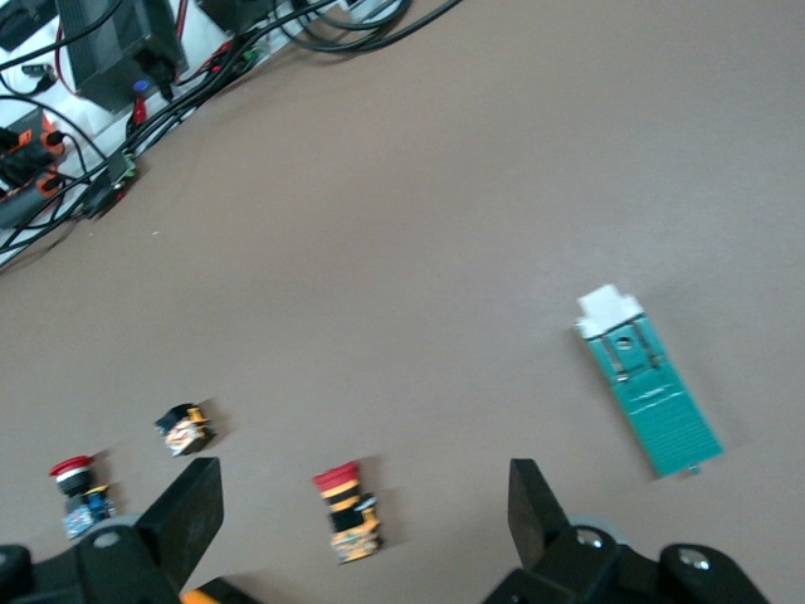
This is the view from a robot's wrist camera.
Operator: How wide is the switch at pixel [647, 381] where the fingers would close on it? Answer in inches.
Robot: Roughly 1.7 in
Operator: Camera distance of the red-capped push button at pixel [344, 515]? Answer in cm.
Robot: Roughly 40.0 cm
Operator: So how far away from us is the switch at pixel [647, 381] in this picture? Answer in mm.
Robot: Roughly 329 mm
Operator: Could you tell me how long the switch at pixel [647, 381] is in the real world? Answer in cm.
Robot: Roughly 13.5 cm
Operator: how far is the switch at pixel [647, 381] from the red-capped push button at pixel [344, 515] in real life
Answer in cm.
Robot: Roughly 25.6 cm
